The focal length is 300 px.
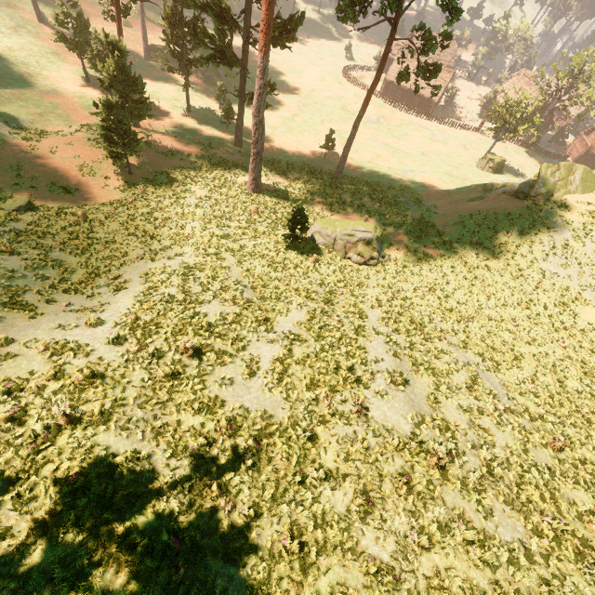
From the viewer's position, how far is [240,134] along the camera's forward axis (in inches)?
1380

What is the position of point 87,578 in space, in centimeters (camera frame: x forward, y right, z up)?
(604, -426, -571)

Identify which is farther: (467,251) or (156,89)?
(156,89)

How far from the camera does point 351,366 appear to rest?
12977 mm

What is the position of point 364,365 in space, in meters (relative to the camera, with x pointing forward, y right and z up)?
(13.52, 3.06, -3.10)

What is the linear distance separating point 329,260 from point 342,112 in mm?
43204

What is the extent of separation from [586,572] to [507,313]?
1486 centimetres

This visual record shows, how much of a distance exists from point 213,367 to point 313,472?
5.14 meters

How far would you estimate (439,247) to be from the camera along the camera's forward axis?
82.2 ft

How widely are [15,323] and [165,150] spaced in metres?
25.0

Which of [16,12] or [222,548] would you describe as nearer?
[222,548]

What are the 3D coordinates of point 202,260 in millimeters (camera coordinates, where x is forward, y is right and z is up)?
(18141, -5811, 2239)

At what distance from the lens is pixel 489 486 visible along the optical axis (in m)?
9.86

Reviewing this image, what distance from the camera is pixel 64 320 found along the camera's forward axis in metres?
12.1

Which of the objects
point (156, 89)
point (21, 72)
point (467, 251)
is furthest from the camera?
point (156, 89)

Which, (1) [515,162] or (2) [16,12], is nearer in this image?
(2) [16,12]

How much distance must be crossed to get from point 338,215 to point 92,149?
23.4 meters

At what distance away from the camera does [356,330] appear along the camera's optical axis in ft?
51.7

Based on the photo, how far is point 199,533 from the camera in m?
7.07

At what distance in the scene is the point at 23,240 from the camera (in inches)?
688

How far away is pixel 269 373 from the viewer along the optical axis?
1163cm

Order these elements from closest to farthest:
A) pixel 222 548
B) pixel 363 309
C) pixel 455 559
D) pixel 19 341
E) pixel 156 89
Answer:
pixel 222 548, pixel 455 559, pixel 19 341, pixel 363 309, pixel 156 89

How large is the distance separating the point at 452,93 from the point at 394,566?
3499 inches
